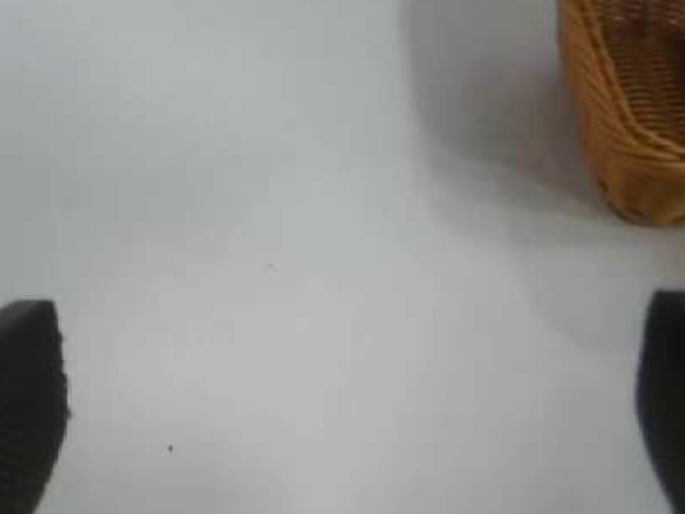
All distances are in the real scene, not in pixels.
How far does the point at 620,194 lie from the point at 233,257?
0.627 feet

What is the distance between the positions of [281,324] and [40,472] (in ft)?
0.966

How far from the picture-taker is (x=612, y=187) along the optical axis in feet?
1.426

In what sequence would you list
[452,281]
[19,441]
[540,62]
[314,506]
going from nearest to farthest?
1. [19,441]
2. [314,506]
3. [452,281]
4. [540,62]

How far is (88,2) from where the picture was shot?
52.2 centimetres

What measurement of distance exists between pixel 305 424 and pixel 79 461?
93 millimetres

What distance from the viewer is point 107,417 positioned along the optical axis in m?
0.385

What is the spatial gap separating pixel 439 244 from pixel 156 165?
152 millimetres

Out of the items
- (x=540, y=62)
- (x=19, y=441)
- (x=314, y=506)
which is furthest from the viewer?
(x=540, y=62)

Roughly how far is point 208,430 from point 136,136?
0.556 feet

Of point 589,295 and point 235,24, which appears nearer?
point 589,295

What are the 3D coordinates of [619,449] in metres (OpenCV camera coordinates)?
(0.119, 0.082, 0.390)

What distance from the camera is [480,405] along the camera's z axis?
15.63 inches

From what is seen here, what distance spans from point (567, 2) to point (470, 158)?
0.096 metres

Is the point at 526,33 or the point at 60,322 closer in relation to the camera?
the point at 60,322

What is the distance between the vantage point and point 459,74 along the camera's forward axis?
508 millimetres

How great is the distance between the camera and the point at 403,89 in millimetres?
499

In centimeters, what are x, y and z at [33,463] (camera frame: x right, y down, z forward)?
(-3.9, 2.6, 11.6)

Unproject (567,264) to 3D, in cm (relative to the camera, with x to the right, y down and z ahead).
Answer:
(11.2, 0.4, 44.0)

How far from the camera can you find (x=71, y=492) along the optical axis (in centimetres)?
36.8

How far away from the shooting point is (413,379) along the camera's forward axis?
402 millimetres

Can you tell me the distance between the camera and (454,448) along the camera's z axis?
38.6 cm

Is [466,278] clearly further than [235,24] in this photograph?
No
